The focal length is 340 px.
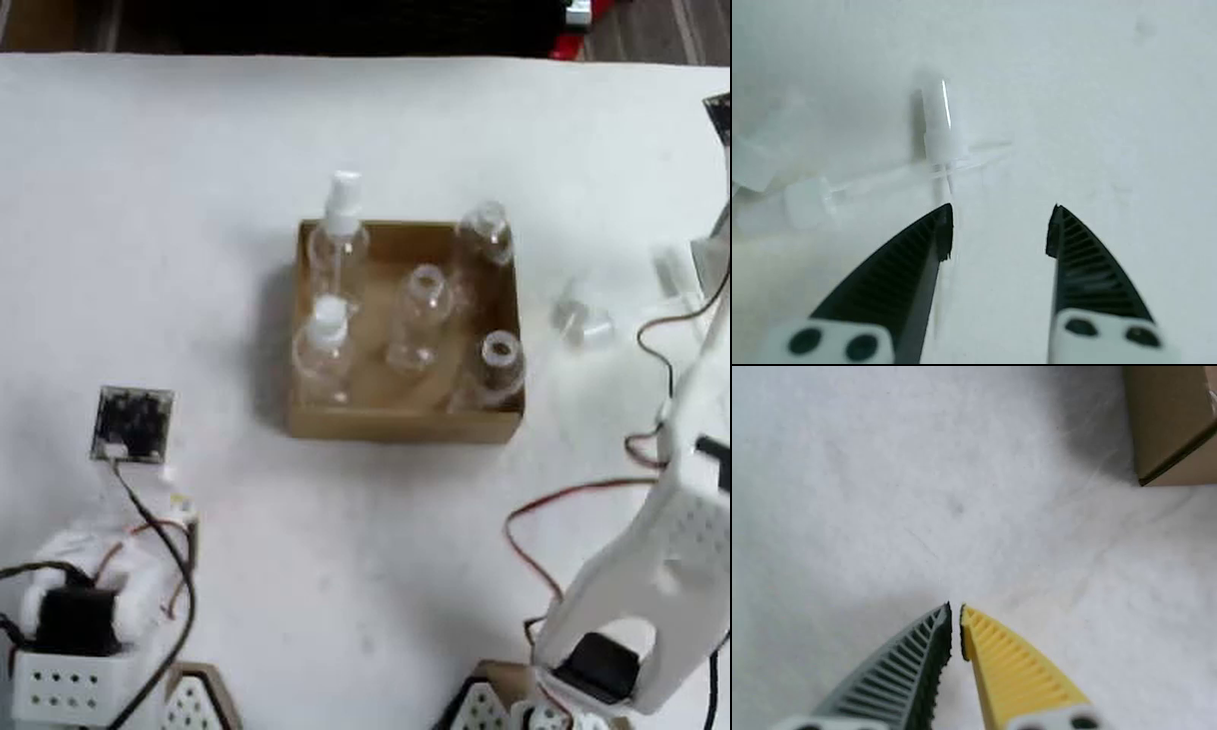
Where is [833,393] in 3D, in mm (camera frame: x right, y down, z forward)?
(-71, -77, 169)

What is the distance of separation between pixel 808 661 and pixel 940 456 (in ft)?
0.358

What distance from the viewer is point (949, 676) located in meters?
0.150

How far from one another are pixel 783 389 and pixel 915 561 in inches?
4.35

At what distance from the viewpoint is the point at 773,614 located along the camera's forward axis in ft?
0.501

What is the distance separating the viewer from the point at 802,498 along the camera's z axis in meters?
0.161

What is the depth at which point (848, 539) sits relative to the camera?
15.7 cm

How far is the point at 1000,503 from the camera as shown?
0.158 meters

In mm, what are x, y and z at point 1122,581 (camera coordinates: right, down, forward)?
(64, 14, 150)

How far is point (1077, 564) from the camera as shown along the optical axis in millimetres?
152

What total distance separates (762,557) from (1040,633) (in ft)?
0.428

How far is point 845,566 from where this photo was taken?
0.509 feet

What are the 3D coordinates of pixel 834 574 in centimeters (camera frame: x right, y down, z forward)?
(-6.4, 1.1, 15.5)

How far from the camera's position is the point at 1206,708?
0.462 ft

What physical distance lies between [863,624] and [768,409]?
117 millimetres

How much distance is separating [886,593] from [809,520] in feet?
0.166

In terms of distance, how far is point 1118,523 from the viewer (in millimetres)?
154
